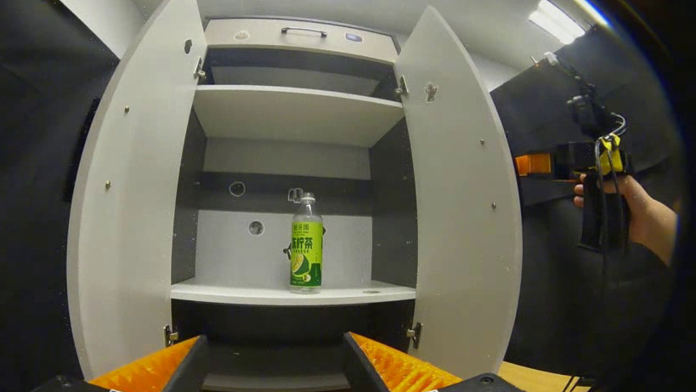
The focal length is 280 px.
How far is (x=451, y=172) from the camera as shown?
447 millimetres

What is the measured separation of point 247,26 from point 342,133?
0.415 meters

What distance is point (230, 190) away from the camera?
0.671 m

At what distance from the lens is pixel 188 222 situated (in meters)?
0.531

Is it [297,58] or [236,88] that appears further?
[297,58]

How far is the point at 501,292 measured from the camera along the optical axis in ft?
0.996

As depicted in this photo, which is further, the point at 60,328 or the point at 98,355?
the point at 60,328

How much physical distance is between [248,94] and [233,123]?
142 millimetres

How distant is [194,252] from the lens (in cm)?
59.2

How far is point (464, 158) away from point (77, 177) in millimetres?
492

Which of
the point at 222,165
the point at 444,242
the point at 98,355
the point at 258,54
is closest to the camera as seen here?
the point at 98,355

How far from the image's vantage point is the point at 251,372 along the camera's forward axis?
0.424 meters

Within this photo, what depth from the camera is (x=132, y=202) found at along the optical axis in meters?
0.226

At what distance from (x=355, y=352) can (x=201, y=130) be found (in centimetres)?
67.5

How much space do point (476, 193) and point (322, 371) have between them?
50.2cm

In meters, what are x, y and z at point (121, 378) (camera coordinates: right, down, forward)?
(-0.087, 0.087, 0.057)

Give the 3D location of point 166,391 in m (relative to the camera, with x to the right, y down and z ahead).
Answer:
(-0.062, 0.085, 0.059)

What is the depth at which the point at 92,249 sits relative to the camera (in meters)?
0.142

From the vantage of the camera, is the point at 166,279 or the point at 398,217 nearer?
the point at 166,279

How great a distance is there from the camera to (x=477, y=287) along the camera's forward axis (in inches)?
13.76

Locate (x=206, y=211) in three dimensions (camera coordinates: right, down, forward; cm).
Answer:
(-36.8, 4.2, 63.8)

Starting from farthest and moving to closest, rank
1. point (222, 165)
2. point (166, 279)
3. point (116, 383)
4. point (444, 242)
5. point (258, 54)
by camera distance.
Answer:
point (222, 165)
point (258, 54)
point (444, 242)
point (166, 279)
point (116, 383)

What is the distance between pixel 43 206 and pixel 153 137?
0.610 meters
